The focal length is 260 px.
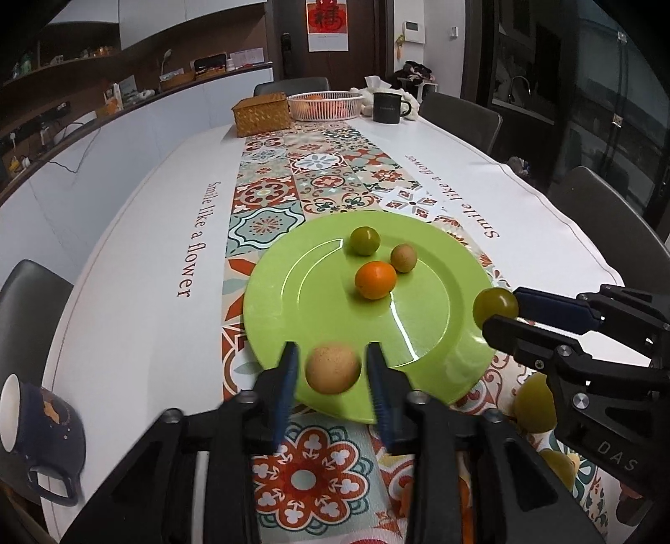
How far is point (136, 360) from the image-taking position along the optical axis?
185 mm

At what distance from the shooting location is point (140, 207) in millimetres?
390

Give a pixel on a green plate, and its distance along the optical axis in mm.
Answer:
(293, 301), 215 mm

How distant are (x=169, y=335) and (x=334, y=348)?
181mm

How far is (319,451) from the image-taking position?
0.143 metres

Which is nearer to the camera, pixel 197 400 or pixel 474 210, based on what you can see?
pixel 197 400

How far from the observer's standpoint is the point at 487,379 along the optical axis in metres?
0.167

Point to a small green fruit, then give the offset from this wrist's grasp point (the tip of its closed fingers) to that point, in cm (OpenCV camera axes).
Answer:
[364,239], offset (3.1, -7.7, 10.7)

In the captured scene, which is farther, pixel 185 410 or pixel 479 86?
pixel 479 86

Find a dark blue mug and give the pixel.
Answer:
(38, 423)

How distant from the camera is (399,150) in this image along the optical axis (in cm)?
47.5

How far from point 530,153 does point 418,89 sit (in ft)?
3.965

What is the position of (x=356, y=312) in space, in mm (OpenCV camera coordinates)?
(20, 23, 211)

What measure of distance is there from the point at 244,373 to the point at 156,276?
18.0 centimetres

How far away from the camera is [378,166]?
0.414 metres

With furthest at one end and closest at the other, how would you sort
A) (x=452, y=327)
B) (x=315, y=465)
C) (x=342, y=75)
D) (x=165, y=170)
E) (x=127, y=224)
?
(x=342, y=75) > (x=165, y=170) > (x=127, y=224) > (x=452, y=327) > (x=315, y=465)

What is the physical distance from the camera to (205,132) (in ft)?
2.479

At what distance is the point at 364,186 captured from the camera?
36.2cm

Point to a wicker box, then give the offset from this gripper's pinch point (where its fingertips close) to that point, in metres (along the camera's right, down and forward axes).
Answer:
[262, 114], offset (-0.191, -0.502, 0.446)

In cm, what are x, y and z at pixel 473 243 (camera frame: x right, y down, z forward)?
(16.9, -4.9, 27.3)

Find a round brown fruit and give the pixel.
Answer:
(333,369)

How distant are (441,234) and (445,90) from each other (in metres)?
1.945
